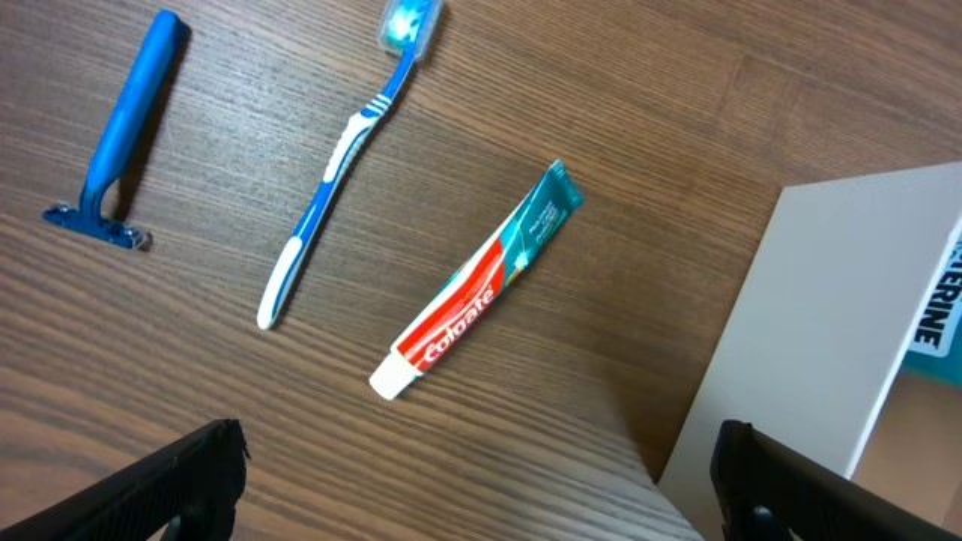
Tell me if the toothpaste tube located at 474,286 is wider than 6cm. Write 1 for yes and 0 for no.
0
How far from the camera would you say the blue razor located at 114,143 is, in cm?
It's 21.9cm away.
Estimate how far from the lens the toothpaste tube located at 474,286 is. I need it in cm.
23.7cm.
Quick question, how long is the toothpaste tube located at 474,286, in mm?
Approximately 143mm.
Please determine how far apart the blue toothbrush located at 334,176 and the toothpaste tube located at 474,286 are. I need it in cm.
Looks like 8.6cm.
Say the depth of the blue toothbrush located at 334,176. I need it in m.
Estimated at 0.237m.
